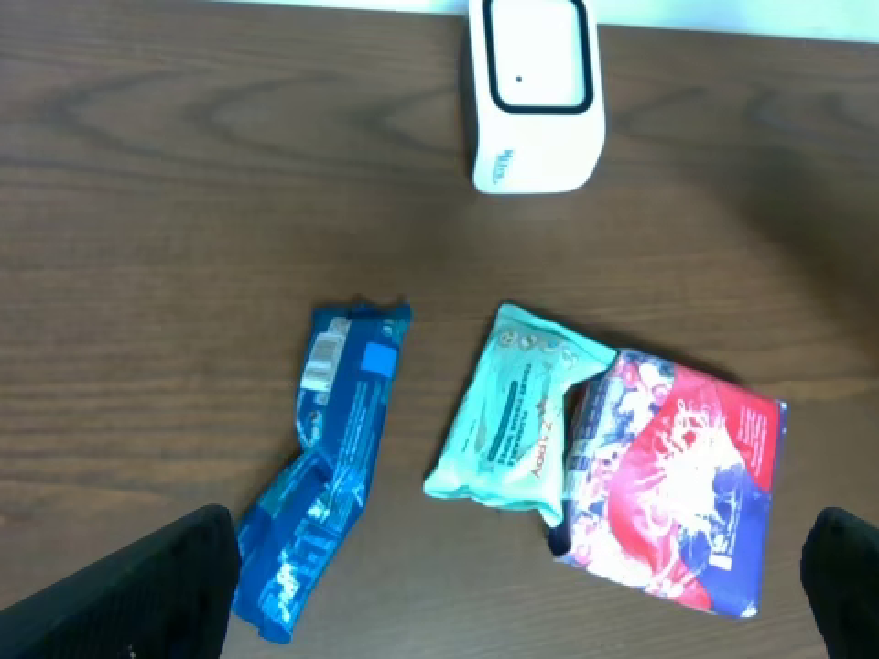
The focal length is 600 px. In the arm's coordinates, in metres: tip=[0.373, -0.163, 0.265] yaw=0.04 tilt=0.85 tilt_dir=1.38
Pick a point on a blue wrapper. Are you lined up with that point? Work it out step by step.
Blue wrapper: at (303, 515)
Where the gripper would land if lowered vertically: (392, 552)
Gap right in the image ≈ -0.048 m
Gap up in the image ≈ 0.017 m
Image right, in the arm's axes = (cos(yaw), sin(yaw)) = (cos(0.04), sin(0.04)) = (0.999, 0.040)
Image up, in the arm's axes = (-sin(yaw), cos(yaw)) = (-0.040, 0.999)
Move = gap right × image right + gap up × image up = -0.048 × (0.999, 0.040) + 0.017 × (-0.040, 0.999) = (-0.049, 0.015) m
Target = tip + move = (0.373, -0.163) + (-0.049, 0.015) = (0.324, -0.148) m
Distance to move = √((-0.049)² + 0.015²) = 0.051 m
Lined up (within 0.02 m)? 0.051 ≥ 0.02, so no
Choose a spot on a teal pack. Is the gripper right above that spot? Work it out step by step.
Teal pack: at (499, 469)
Where the gripper would land if lowered vertically: (392, 552)
Gap right in the image ≈ 0.053 m
Gap up in the image ≈ 0.044 m
Image right, in the arm's axes = (cos(yaw), sin(yaw)) = (cos(0.04), sin(0.04)) = (0.999, 0.040)
Image up, in the arm's axes = (-sin(yaw), cos(yaw)) = (-0.040, 0.999)
Move = gap right × image right + gap up × image up = 0.053 × (0.999, 0.040) + 0.044 × (-0.040, 0.999) = (0.051, 0.046) m
Target = tip + move = (0.373, -0.163) + (0.051, 0.046) = (0.424, -0.117) m
Distance to move = √(0.051² + 0.046²) = 0.069 m
Lined up (within 0.02 m)? 0.069 ≥ 0.02, so no
